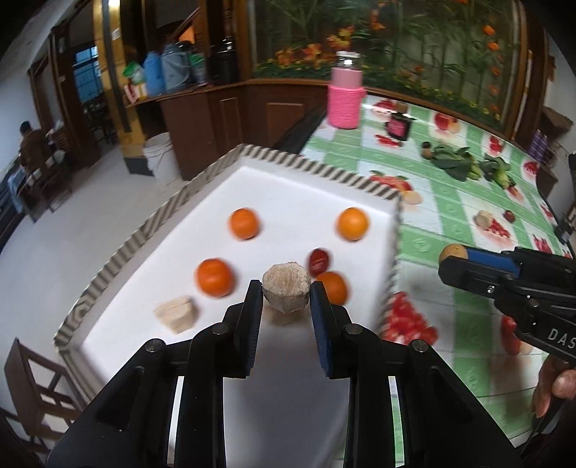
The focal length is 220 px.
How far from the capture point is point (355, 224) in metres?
0.208

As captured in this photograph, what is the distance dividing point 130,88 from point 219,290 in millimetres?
1914

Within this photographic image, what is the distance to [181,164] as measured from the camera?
1548 millimetres

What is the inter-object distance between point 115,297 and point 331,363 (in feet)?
0.673

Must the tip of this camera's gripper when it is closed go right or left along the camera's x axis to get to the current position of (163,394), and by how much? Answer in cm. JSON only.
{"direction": "left", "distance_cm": 3.9}

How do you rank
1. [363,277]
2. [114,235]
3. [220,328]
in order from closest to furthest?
1. [220,328]
2. [363,277]
3. [114,235]

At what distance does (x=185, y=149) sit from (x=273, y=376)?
1.656 meters

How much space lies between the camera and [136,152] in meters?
1.607

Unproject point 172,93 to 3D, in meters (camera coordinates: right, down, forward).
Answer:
(-0.739, -0.931, 1.095)

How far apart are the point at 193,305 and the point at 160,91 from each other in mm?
1626

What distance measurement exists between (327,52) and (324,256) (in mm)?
1303

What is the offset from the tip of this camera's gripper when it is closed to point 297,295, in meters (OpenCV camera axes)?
(0.007, -0.003, -0.018)

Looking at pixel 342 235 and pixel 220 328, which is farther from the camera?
pixel 342 235

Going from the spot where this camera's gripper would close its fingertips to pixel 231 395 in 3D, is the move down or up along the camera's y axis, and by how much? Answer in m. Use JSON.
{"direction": "down", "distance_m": 0.080}

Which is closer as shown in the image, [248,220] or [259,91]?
[248,220]

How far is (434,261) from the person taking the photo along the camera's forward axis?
21.4cm

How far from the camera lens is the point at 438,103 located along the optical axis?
3.014 feet

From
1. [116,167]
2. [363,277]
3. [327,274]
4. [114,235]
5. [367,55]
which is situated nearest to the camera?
[327,274]

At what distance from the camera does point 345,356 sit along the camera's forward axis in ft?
0.229

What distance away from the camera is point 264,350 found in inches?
5.94

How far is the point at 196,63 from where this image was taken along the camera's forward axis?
1.063 m

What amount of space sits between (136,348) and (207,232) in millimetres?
139

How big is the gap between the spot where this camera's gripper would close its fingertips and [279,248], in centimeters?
8.9

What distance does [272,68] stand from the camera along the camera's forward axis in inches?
42.75

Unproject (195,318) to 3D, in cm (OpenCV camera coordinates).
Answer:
(-7.4, 6.9, 16.3)

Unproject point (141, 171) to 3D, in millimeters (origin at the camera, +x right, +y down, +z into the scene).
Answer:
(-1396, -619, 1765)

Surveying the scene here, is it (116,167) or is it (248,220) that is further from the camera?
(116,167)
